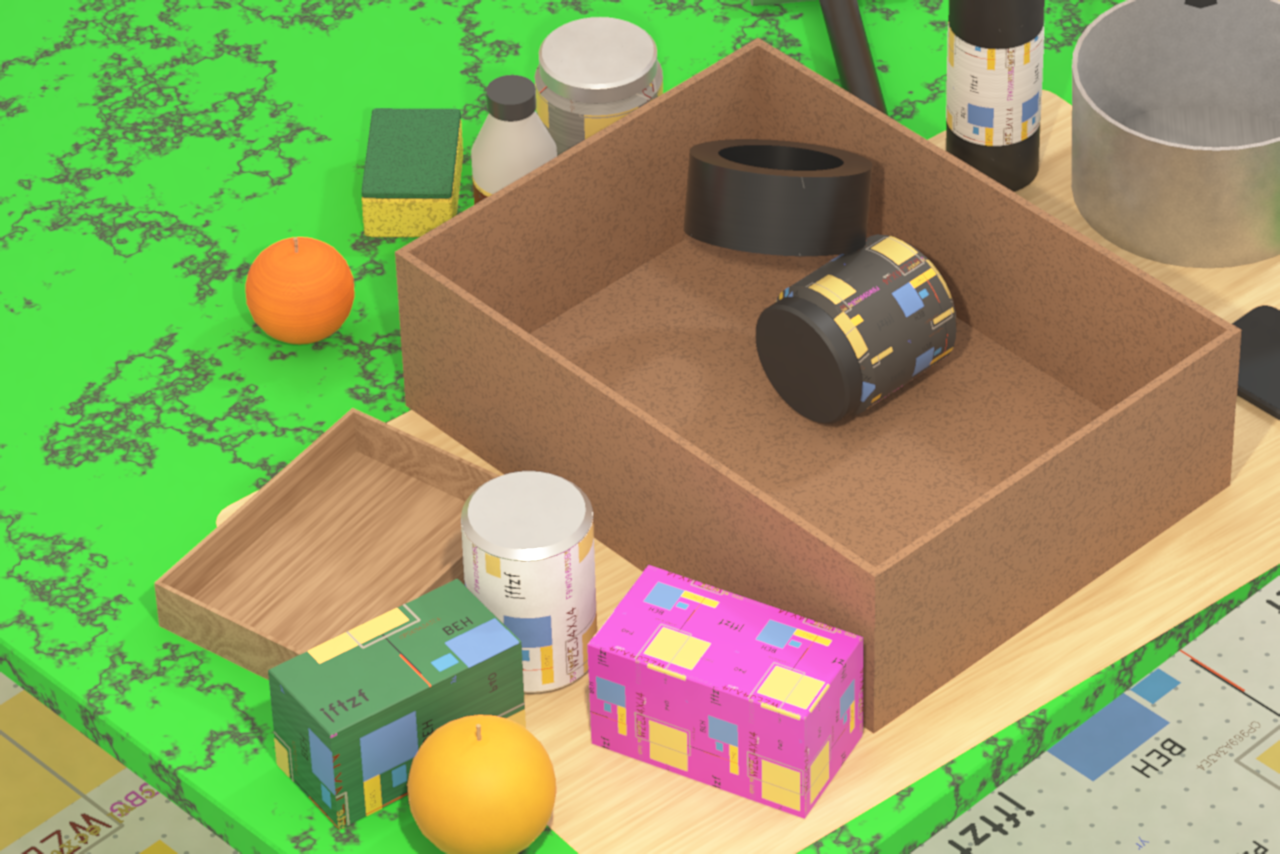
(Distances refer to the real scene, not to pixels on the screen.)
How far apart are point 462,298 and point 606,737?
0.29m

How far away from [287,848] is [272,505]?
26.6 cm

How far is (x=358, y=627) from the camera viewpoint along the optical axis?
2.84 meters

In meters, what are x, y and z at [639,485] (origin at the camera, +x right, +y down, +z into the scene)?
(0.000, 0.034, 2.937)

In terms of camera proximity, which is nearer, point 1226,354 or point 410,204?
point 1226,354

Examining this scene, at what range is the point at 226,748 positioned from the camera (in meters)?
2.88

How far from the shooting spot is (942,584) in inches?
112.19

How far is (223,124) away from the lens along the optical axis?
331.6 centimetres

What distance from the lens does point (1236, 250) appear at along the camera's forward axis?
10.408 feet

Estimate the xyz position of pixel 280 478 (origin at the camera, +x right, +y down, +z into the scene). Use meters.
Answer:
(-0.211, 0.030, 3.002)

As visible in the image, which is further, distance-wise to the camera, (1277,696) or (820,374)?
(1277,696)

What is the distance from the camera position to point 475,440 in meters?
3.06

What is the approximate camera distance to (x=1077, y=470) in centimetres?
289.4

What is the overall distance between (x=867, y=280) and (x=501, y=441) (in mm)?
238

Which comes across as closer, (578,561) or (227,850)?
(578,561)

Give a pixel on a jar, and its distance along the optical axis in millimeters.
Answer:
(856, 330), 3019 millimeters

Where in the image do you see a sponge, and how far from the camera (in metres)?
(411, 171), 3.213 metres

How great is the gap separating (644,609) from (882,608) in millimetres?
134

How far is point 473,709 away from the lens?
111.74 inches
